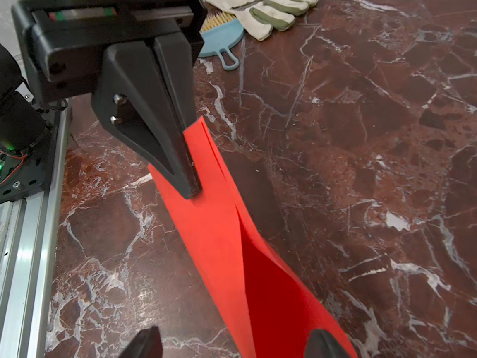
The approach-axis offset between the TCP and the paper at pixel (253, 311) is 3.4 centimeters.
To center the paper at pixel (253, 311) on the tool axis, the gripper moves 1.0 centimeters to the right and 2.7 centimeters down.
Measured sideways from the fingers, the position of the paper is 1.0 centimeters to the right.
